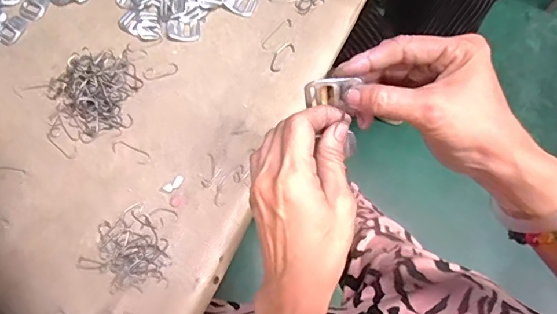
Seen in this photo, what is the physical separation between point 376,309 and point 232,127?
0.880 ft

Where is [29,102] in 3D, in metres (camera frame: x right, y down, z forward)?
(-0.284, -0.062, 0.485)

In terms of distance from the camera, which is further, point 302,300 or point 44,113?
point 44,113

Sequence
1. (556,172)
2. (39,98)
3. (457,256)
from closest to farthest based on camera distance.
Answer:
(556,172), (39,98), (457,256)

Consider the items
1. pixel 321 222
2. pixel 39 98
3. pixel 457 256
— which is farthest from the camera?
pixel 457 256

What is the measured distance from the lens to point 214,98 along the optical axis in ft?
1.617

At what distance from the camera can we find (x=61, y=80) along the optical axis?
1.615 ft

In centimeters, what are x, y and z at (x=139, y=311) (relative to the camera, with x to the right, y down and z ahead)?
(-13.2, 14.6, 41.5)

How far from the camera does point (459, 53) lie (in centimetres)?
27.9

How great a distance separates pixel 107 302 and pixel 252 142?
0.214 m

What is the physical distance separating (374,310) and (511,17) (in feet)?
4.058

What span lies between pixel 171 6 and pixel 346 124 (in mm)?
322

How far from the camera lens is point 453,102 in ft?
0.908

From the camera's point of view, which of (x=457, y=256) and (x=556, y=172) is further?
(x=457, y=256)

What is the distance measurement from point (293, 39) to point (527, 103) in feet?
4.178

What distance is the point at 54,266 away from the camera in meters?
0.427

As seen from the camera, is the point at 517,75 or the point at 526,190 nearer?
the point at 526,190

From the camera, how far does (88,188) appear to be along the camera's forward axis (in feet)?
1.497

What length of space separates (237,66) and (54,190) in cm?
24.2

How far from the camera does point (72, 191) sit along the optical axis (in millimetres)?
455

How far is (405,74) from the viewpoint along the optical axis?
1.033 ft

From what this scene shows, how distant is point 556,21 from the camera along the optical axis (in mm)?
1462

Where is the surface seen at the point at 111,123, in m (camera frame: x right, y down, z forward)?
(-0.185, -0.038, 0.480)
